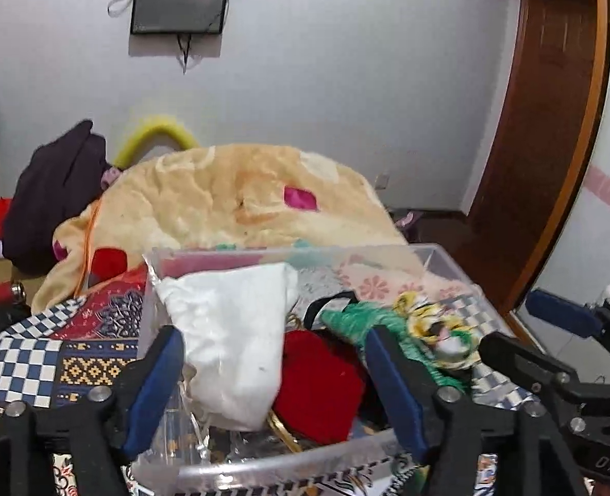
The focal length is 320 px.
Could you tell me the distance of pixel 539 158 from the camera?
1554 mm

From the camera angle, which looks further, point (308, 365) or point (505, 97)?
point (505, 97)

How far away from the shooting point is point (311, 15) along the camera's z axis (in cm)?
120.5

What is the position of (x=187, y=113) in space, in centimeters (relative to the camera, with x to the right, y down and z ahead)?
(-52.9, -62.5, 129.4)

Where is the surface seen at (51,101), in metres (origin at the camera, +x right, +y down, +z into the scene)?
(-1.133, -0.681, 0.980)

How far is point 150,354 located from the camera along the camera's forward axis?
8.9cm

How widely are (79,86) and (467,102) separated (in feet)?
7.36

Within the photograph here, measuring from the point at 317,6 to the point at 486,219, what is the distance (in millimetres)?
1795

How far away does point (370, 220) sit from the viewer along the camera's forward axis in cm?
77.3

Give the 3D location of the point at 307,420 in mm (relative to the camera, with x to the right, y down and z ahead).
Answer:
(3, 100, 165)

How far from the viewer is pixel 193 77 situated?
1.21 metres

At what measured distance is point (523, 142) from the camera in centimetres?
166.9

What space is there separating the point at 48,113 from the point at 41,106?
0.05m

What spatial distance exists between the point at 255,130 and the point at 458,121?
1359 mm

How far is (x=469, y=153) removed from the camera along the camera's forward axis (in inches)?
79.69

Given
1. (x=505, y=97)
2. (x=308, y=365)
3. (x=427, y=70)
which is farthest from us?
(x=505, y=97)

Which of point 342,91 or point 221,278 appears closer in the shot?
point 221,278

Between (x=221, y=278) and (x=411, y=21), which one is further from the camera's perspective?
(x=411, y=21)

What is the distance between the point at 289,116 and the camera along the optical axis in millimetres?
1478

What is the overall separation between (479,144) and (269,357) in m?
2.42

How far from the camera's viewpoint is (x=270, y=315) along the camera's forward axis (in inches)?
7.19

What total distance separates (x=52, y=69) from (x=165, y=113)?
625mm

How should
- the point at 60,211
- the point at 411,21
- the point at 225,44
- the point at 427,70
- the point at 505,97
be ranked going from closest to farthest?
the point at 60,211 → the point at 225,44 → the point at 411,21 → the point at 427,70 → the point at 505,97
